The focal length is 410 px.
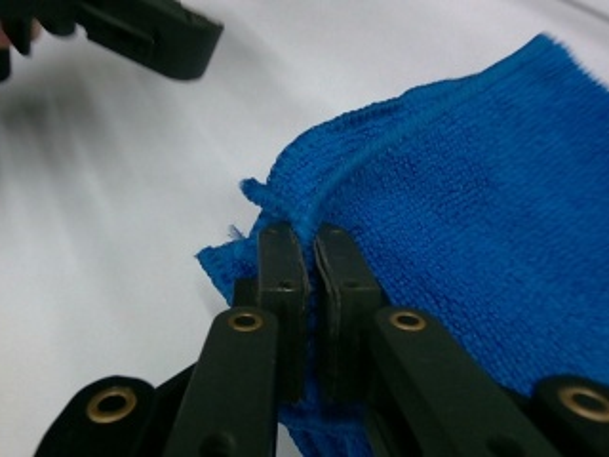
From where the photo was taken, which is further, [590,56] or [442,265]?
[590,56]

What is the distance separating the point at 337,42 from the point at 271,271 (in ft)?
0.568

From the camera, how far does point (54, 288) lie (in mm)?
157

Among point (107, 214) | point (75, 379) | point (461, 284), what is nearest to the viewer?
point (461, 284)

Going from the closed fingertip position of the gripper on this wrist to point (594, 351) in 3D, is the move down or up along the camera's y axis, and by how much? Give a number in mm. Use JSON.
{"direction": "down", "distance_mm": 19}

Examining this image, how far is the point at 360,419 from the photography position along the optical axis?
8.5cm

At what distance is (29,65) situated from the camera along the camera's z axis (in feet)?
0.787

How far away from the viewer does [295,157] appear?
0.115 metres

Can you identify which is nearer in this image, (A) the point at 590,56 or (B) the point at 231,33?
(A) the point at 590,56

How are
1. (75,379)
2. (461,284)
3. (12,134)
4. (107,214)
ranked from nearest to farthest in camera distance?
(461,284) → (75,379) → (107,214) → (12,134)

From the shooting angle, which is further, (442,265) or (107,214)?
(107,214)

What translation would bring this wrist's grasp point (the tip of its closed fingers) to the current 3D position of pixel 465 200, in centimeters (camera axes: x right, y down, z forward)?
(4.9, -1.7, 1.3)

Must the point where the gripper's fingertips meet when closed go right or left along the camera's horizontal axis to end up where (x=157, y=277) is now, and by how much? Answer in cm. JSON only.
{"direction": "left", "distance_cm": 5.5}

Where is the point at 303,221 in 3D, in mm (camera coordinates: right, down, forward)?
(0, -2, 103)

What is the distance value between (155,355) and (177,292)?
0.078 feet

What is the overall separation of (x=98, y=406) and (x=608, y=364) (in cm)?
10.6

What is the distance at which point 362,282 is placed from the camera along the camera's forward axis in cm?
8.0

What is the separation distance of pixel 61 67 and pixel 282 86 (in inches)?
5.57

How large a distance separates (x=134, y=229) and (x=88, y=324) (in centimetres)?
4.2

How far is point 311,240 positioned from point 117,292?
0.093 meters

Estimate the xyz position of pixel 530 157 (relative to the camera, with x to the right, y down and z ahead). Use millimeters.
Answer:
(69, -22, 134)

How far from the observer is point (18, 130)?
20.9cm

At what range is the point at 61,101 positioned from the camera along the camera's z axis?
0.715ft

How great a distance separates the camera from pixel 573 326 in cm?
10.3

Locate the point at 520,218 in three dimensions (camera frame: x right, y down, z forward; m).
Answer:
(0.061, -0.003, 0.124)

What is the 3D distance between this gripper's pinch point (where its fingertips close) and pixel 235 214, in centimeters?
6.2

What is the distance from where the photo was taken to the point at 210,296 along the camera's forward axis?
0.490 ft
